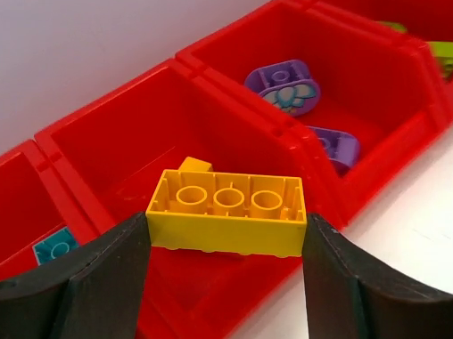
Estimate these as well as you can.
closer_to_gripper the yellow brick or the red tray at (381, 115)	yellow brick
